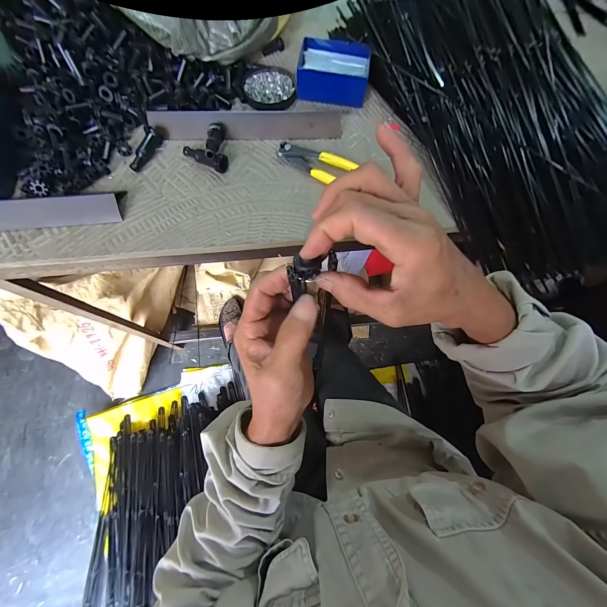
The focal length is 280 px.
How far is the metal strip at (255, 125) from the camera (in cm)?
41.8
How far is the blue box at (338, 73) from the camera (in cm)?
44.6
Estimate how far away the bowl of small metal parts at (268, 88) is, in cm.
45.5
